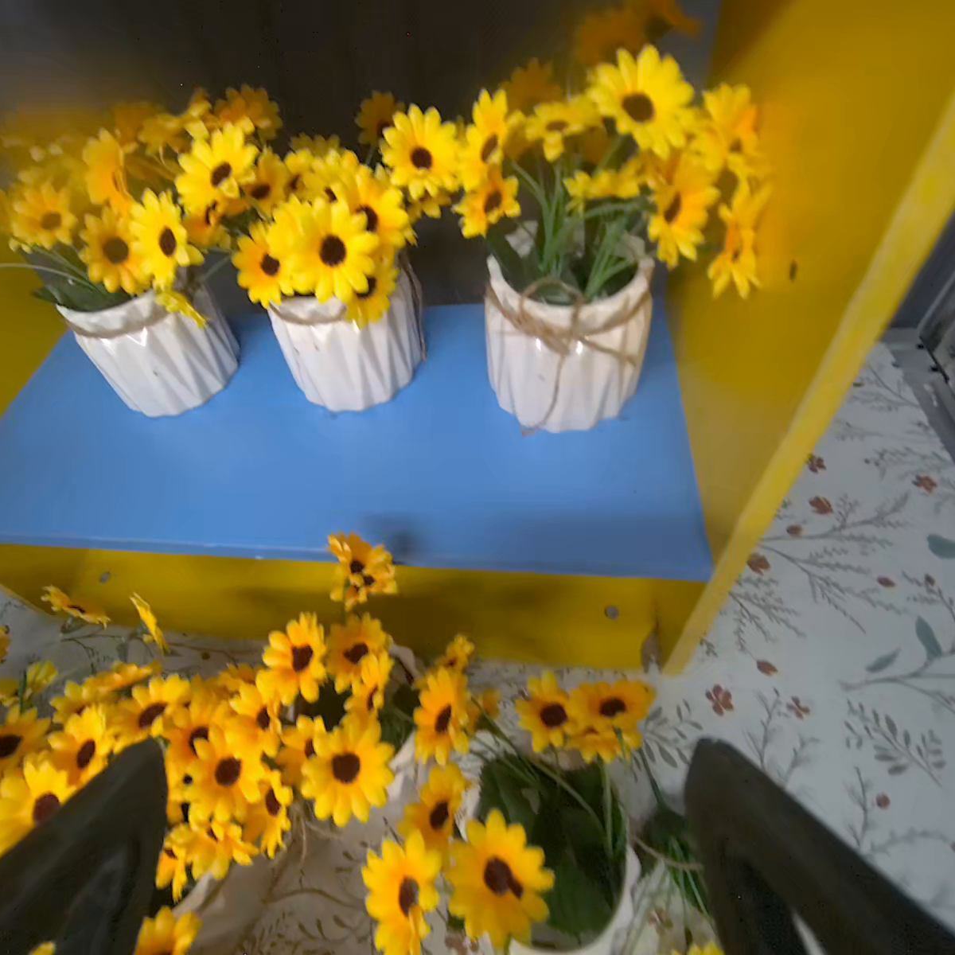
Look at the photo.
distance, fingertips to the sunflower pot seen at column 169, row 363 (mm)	339
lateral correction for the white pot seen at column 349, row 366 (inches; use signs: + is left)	2.2
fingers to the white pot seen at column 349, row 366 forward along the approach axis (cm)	26.1
